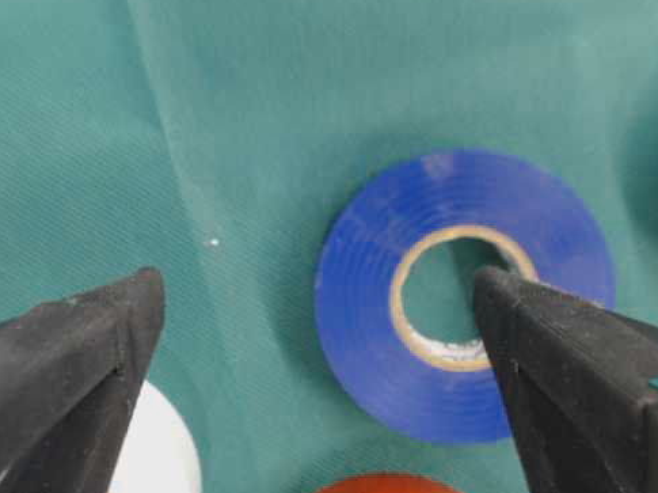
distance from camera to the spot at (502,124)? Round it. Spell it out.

Twenty-three centimetres

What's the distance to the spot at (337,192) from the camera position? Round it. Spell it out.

Twenty-three centimetres

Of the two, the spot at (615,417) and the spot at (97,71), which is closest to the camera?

The spot at (615,417)

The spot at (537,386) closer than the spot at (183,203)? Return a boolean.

True

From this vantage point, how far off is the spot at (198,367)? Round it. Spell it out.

Twenty-three centimetres

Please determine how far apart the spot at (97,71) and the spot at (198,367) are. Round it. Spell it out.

Eight centimetres

